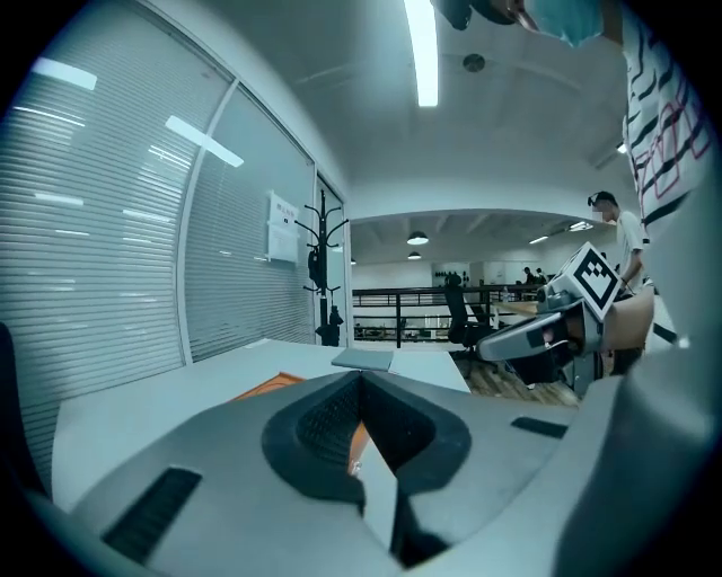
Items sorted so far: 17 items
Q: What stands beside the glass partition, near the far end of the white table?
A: A black coat rack stands next to the glass partition.
Q: The notebook seen at (x=363, y=360) — depth?
A: Looks like 0.64 meters.
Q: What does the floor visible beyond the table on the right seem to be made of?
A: Wood or wood-look planks
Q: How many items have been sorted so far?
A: 17 items
Q: Camera-to-spot seen at (x=265, y=387) range?
A: Depth: 0.34 meters.
Q: How far is the spot seen at (x=265, y=387) located from the notebook seen at (x=363, y=360)?
A: Estimated: 0.38 meters.
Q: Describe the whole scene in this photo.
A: A gripper reaches over a white table in a bright office-like space, with glass partitions and blinds on the left. On the right, a person in a patterned top is close to the camera with a black-and-white square marker near their arm. Further back there are a coat rack, a dark railing, an office chair and another person in a pale shirt.
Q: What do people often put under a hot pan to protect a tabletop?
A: A trivet
